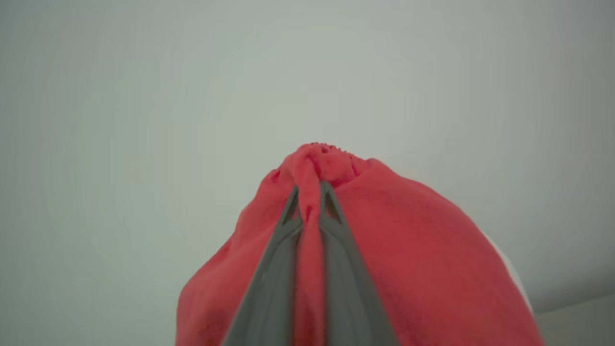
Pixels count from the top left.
i need the depth for the spot at [158, 72]
[metres] Answer: 0.363 metres
i need the depth for the spot at [502, 124]
[metres] Answer: 0.388 metres
i need the depth for the spot at [549, 172]
[metres] Answer: 0.410 metres
i need the depth for the spot at [319, 48]
[metres] Answer: 0.358 metres
